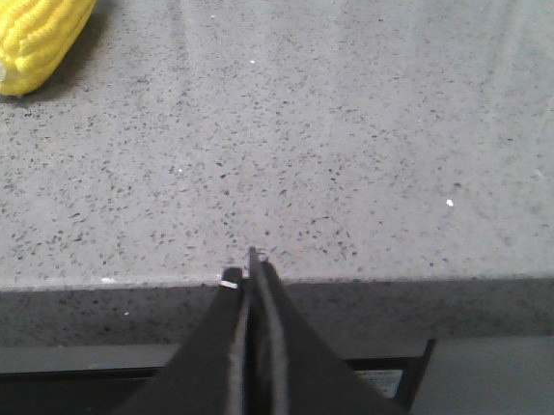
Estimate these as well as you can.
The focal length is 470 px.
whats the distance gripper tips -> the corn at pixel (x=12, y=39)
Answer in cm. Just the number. 19.8
